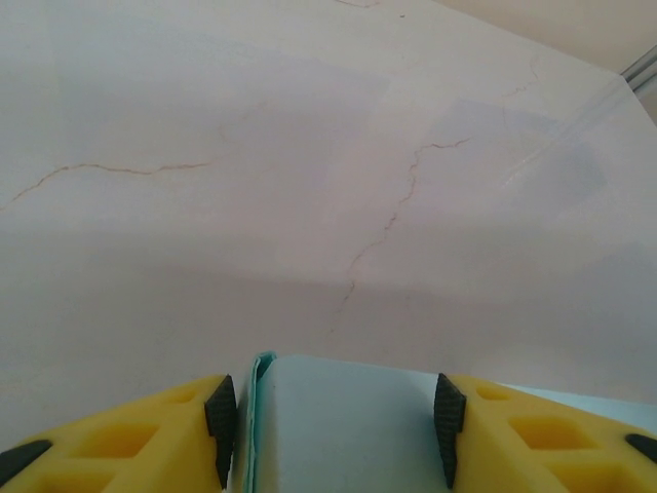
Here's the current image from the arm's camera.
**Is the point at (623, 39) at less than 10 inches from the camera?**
Nope.

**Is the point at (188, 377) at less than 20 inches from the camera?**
Yep.

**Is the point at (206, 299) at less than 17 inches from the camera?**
Yep.

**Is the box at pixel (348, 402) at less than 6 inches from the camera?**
Yep.

